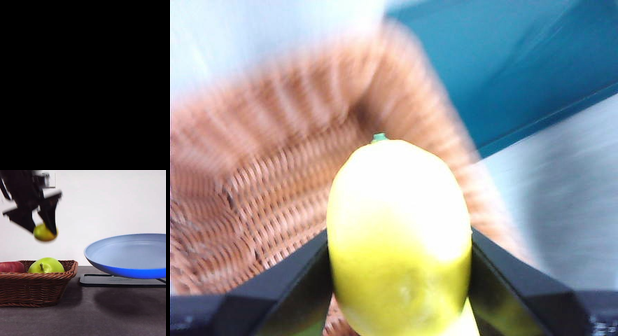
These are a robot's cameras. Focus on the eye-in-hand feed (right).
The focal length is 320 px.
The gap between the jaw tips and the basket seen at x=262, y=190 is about 15.9 cm.
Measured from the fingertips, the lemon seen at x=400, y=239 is 4.7 cm away.
